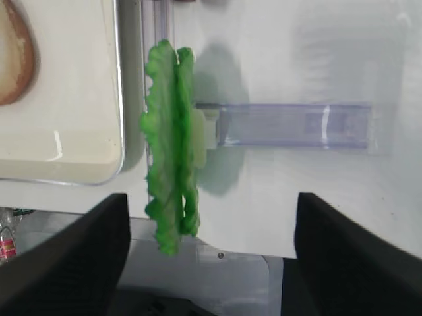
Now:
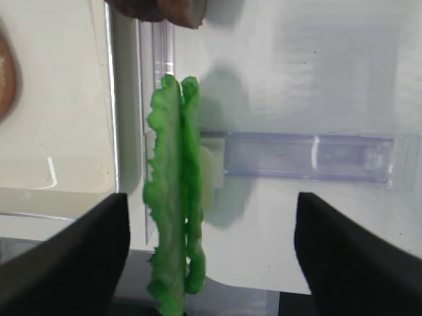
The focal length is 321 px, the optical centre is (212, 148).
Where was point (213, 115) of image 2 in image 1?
[208, 89]
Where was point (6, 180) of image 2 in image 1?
[24, 152]
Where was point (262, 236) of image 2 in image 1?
[255, 201]
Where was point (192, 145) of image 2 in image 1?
[183, 96]
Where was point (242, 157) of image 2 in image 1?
[236, 127]
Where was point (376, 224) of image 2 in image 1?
[359, 188]
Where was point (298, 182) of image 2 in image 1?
[286, 149]
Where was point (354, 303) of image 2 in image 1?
on the gripper
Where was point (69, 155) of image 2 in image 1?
[80, 128]
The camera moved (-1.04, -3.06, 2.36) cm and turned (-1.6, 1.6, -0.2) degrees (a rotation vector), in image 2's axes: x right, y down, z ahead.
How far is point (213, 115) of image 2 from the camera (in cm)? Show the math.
In image 1: (208, 89)
Lens distortion: small
With the camera's turn undone = (208, 89) rotated by (1.6, -1.6, 0.2) degrees = (199, 80)
Disparity in y = 80 − 115 = -35 px
Pixels from centre = 80 − 148 = -68 px
Depth = (focal length × move down − pixels from centre × move ahead) ÷ disparity = (321 × (-3.06) − (-68) × 2.36) ÷ (-35) = (-982.26 − (-160.48)) ÷ (-35) = -821.78 ÷ (-35) = 23.5 cm
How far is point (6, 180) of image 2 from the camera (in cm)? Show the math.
In image 1: (24, 152)
Lens distortion: small
With the camera's turn undone = (24, 152) rotated by (1.6, -1.6, 0.2) degrees = (12, 142)
Disparity in y = 142 − 180 = -38 px
Pixels from centre = 142 − 148 = -6 px
Depth = (focal length × move down − pixels from centre × move ahead) ÷ disparity = (321 × (-3.06) − (-6) × 2.36) ÷ (-38) = (-982.26 − (-14.16)) ÷ (-38) = -968.1 ÷ (-38) = 25.5 cm
